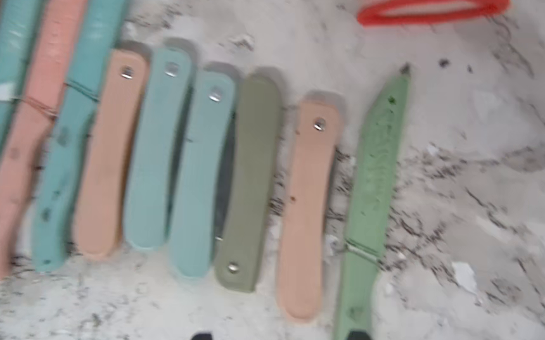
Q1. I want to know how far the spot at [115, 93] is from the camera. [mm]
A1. 207 mm

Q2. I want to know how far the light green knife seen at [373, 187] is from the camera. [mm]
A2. 206 mm

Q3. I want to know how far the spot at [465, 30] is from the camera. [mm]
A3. 206 mm

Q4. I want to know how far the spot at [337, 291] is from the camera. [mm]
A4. 212 mm

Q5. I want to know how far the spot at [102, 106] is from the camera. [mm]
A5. 206 mm

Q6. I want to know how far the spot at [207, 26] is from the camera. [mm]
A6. 212 mm

